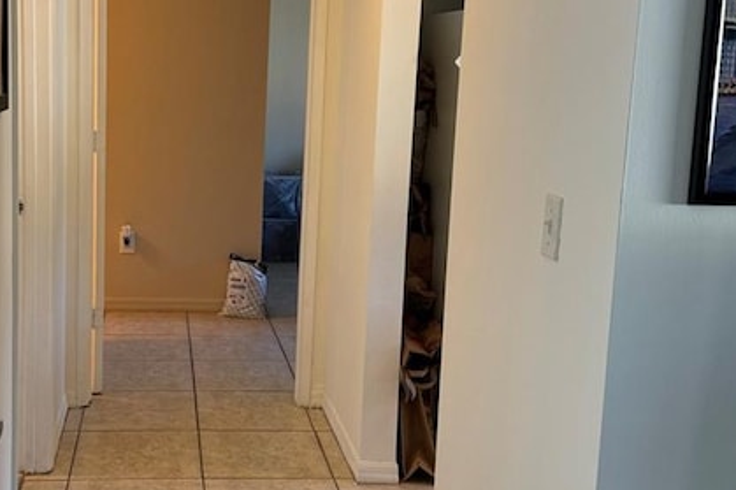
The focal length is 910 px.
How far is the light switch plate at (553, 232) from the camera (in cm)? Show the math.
Endpoints: (554, 195), (549, 260)
Real span ≈ 12.2 cm
Span in the image = √((554 - 549)² + (260 - 195)²) = 65 px
Distance = focal length · real span / span in the image = 910 · 12.2 / 65 = 170.8 cm
